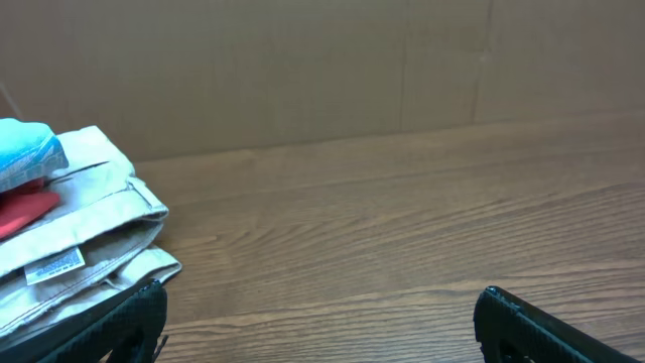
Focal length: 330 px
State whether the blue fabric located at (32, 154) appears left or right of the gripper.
left

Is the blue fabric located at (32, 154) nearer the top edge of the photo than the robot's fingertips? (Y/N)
Y

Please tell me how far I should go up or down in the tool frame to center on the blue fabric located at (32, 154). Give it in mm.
21 mm down

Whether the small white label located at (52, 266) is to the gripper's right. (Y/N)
N

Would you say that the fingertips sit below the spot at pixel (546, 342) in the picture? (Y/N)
N

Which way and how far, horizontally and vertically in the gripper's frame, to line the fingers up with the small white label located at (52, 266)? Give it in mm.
214 mm to the left / 100 mm down

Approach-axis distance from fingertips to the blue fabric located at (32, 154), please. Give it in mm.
168 mm

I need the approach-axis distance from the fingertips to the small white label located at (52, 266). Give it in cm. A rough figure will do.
13 cm

